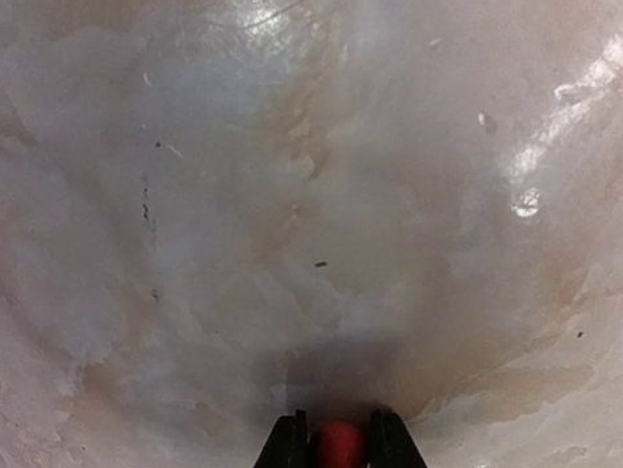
From this vantage point, how far off is the spot at <159, 80>?
=> About 70 millimeters.
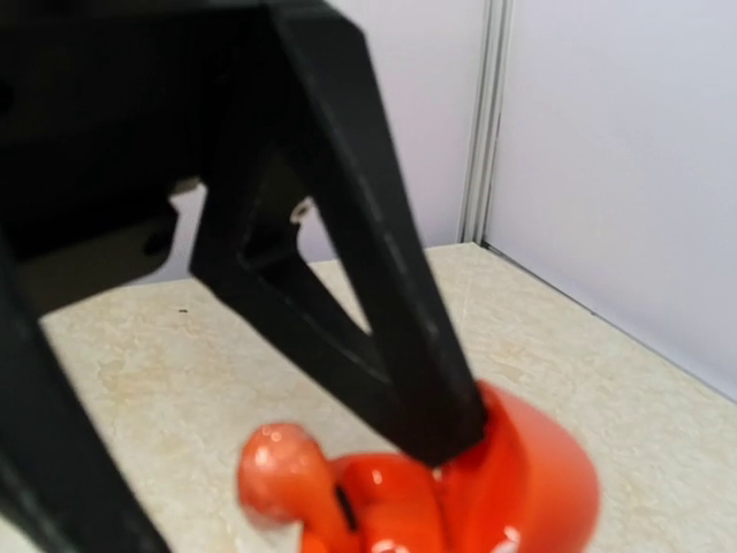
From this vantage point, how far off is the spot at <445, 121>?
=> About 902 millimeters.
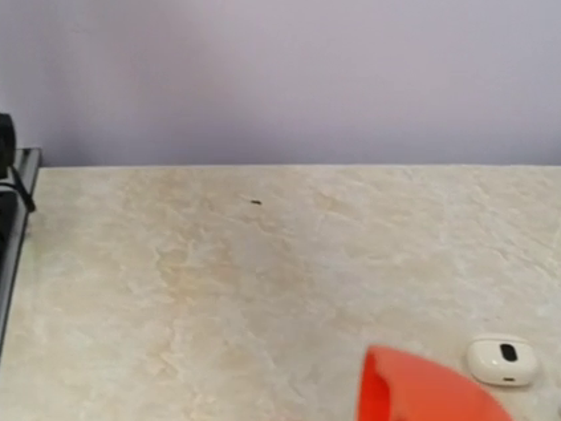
From this vantage point, how far off is the spot at <507, 114>?
=> About 864 millimeters.
